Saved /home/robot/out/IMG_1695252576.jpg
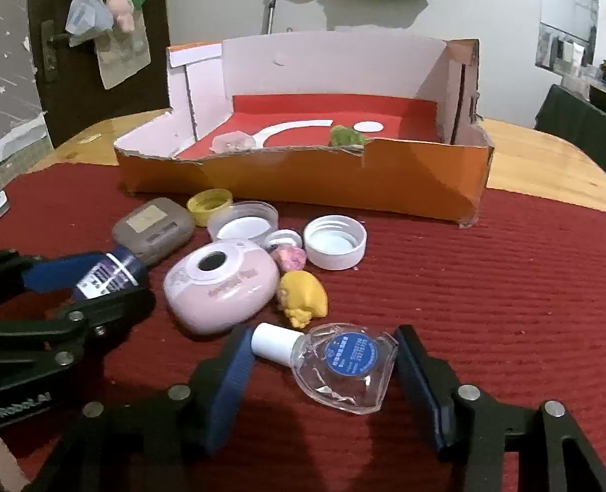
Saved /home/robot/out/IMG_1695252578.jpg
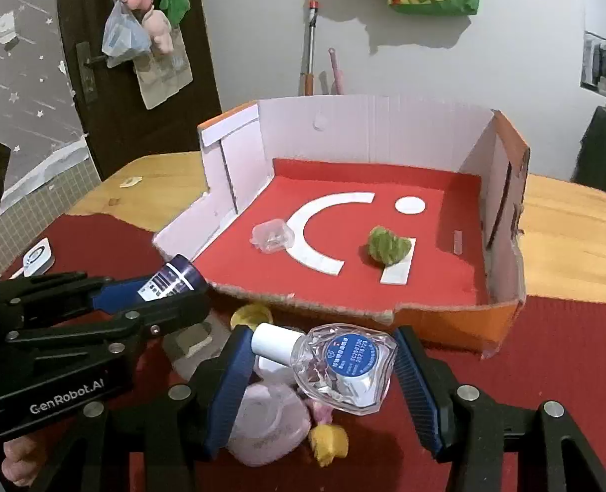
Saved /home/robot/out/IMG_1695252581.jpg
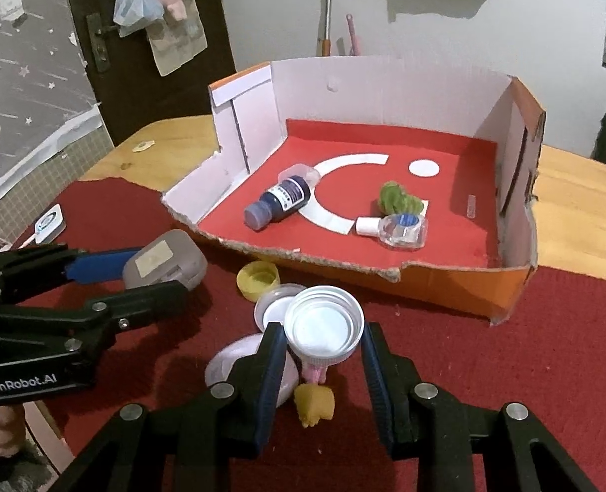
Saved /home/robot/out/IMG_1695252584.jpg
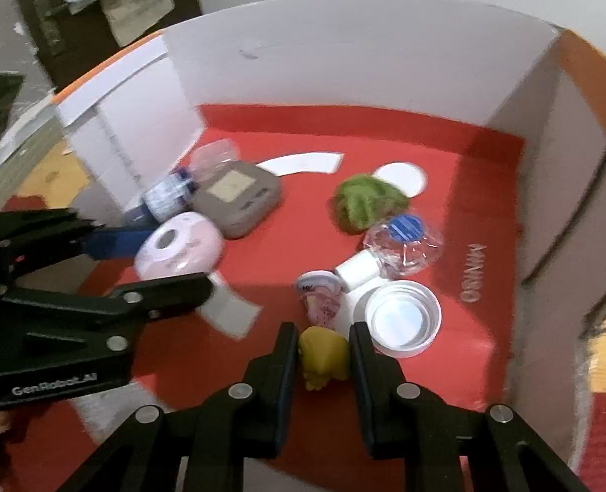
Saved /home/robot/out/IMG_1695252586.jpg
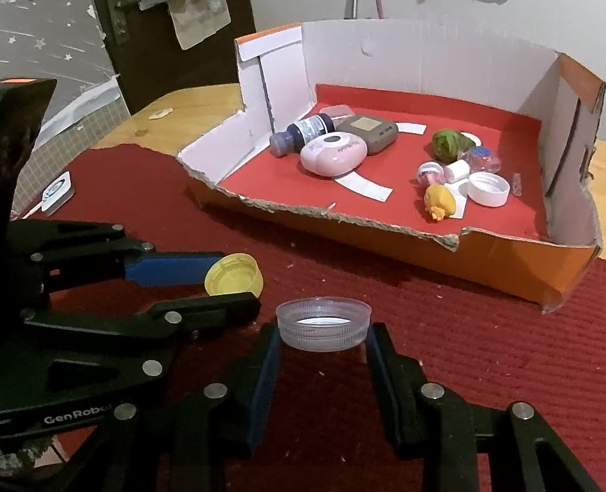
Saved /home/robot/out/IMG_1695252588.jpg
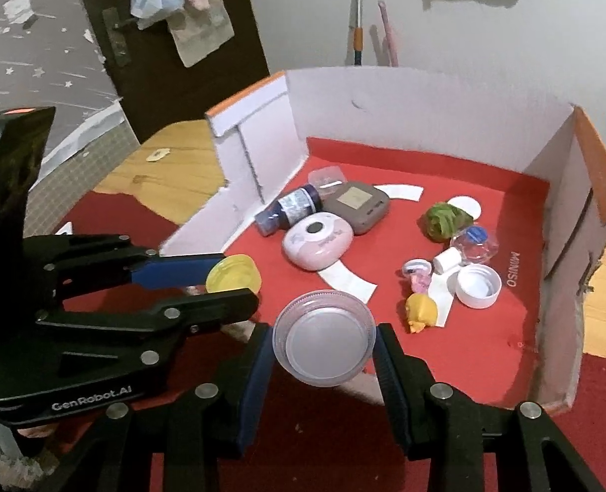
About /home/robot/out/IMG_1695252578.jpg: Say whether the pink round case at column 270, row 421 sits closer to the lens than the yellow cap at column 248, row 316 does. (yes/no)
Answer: Yes
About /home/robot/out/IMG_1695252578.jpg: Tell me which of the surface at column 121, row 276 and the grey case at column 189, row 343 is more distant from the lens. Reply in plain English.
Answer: Looking at the surface at column 121, row 276 and the grey case at column 189, row 343, the one further back is the surface at column 121, row 276.
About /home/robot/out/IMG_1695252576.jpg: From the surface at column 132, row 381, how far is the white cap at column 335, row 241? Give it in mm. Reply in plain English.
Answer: The actual distance between the surface at column 132, row 381 and the white cap at column 335, row 241 is close to 123mm.
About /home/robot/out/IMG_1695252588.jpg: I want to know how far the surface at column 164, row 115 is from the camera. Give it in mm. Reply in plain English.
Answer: Looking through the camera, the surface at column 164, row 115 is about 1093mm away.
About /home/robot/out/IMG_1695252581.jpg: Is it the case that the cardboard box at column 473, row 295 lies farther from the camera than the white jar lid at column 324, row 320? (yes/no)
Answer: Yes
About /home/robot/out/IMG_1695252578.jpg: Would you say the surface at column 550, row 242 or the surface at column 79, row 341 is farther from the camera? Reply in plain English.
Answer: Checking the surface at column 550, row 242 against the surface at column 79, row 341, the farther from the camera turns out to be the surface at column 550, row 242.
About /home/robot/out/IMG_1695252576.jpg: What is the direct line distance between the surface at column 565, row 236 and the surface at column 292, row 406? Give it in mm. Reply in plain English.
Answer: The real-world distance between the surface at column 565, row 236 and the surface at column 292, row 406 is approximately 216mm.
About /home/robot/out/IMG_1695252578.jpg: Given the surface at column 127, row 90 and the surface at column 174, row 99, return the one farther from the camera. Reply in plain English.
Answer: Of the surface at column 127, row 90 and the surface at column 174, row 99, the one with the larger depth is the surface at column 174, row 99.
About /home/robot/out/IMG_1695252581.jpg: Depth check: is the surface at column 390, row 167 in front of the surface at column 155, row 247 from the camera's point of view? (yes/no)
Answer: No
